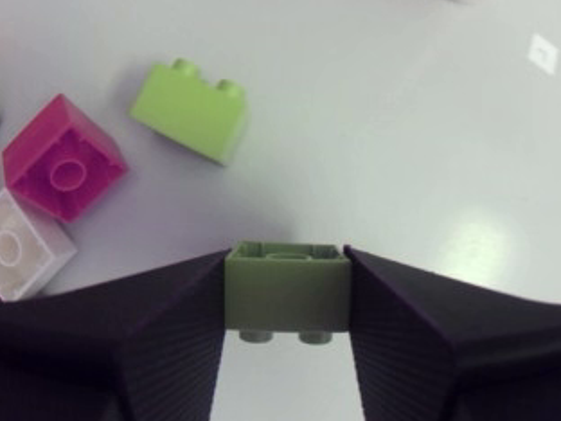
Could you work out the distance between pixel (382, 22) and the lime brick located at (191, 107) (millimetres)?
About 86 mm.
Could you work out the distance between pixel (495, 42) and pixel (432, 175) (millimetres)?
About 68 mm.
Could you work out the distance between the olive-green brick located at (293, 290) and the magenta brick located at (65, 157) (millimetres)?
About 82 mm.
